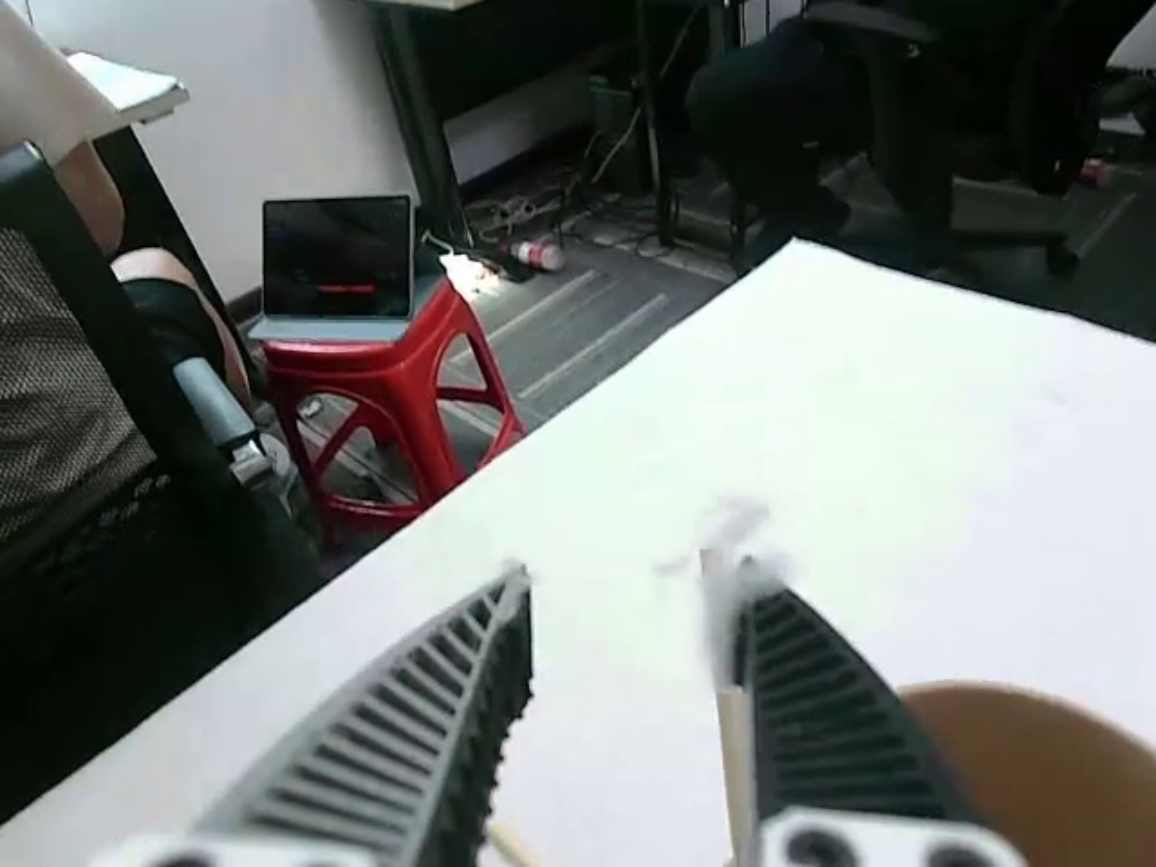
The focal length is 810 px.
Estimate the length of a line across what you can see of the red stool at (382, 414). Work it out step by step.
True size ≈ 39.3 cm
Edges: (291, 452), (497, 368)
Size in the image = √((497 - 291)² + (452 - 368)²) = 222 px
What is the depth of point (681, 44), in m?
2.102
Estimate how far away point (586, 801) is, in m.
0.338
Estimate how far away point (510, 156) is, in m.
2.461
